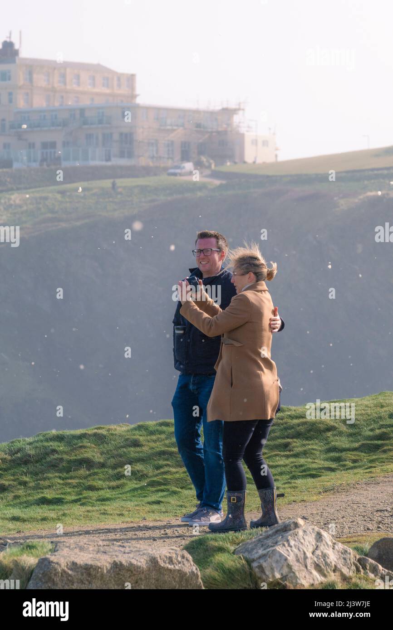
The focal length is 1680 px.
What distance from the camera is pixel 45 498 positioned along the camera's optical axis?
1975cm

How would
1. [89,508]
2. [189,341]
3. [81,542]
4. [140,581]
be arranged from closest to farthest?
[140,581] < [81,542] < [189,341] < [89,508]

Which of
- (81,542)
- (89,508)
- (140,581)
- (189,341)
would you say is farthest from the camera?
(89,508)

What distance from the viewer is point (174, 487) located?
782 inches

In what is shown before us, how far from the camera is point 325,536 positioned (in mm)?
9555

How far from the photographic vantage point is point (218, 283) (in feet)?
43.2

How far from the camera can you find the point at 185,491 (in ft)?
63.5

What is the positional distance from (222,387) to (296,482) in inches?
291

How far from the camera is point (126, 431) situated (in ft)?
83.8

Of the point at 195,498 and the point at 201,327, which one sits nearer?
the point at 201,327

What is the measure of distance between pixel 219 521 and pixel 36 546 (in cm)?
265

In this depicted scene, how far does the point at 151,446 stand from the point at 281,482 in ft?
16.2

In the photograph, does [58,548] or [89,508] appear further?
[89,508]

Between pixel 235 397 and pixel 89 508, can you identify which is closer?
pixel 235 397

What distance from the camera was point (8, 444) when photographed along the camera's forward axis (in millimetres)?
25078

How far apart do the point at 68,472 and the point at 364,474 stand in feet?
15.9

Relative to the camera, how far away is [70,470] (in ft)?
73.1

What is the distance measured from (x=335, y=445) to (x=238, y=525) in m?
10.7

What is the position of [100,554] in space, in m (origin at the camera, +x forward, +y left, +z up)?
(8.95, 0.51, -1.27)

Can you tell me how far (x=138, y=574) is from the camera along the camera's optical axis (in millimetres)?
8648

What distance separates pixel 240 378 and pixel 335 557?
7.48 ft

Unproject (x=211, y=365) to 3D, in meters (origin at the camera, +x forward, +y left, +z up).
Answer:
(13.08, -0.12, -0.40)

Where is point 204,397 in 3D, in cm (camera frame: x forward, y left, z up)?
(1317, -6, -65)
